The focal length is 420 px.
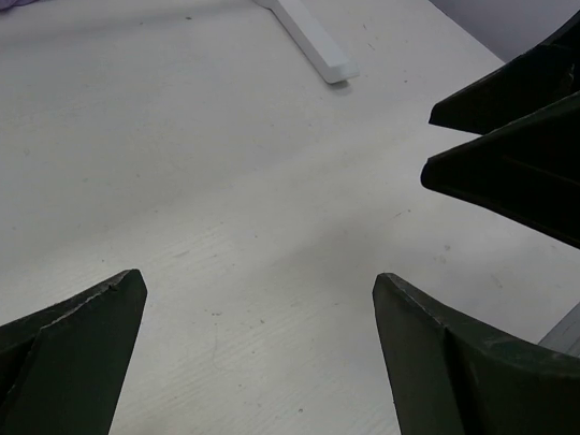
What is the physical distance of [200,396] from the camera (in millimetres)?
263

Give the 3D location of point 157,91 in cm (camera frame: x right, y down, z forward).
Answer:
(-12.9, -12.2, 40.8)

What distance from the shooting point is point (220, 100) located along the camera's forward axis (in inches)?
16.67

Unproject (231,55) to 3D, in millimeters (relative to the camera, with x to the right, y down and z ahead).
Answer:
(-65, -179, 468)

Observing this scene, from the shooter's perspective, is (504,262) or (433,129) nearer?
(504,262)

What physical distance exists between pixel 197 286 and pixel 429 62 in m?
0.439

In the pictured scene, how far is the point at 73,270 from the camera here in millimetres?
288

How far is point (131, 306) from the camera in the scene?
0.137m

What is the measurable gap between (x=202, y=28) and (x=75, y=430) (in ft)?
1.543

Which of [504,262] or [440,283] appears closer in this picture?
[440,283]

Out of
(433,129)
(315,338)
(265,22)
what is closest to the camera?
(315,338)

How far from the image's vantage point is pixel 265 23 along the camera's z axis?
1.709 ft

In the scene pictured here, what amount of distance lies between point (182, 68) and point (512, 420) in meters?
0.441

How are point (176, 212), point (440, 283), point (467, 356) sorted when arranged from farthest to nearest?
1. point (440, 283)
2. point (176, 212)
3. point (467, 356)

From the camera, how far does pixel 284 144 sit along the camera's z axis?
411mm

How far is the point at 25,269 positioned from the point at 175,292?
0.103 metres

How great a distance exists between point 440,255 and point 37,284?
12.79 inches

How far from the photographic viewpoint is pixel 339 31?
553mm

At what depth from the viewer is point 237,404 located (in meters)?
0.266

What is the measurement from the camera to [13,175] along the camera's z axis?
317 millimetres

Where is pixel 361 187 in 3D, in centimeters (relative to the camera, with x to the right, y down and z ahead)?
(6.7, -2.8, 40.5)

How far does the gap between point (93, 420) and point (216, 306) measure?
0.193m

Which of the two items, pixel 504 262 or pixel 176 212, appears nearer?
pixel 176 212
